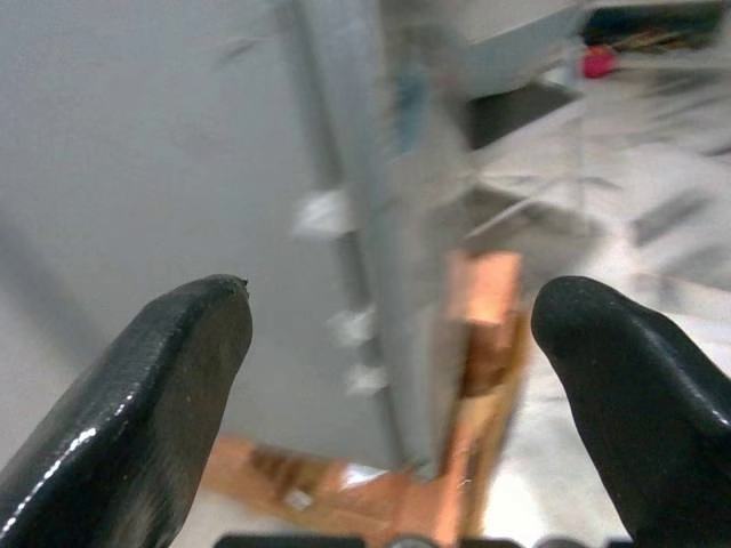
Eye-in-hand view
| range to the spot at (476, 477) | 80 cm. |
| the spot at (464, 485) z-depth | 78 cm. |
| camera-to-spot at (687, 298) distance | 107 cm. |
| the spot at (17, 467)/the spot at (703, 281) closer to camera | The spot at (17, 467). |
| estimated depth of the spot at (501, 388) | 92 cm. |
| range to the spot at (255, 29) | 26 cm. |
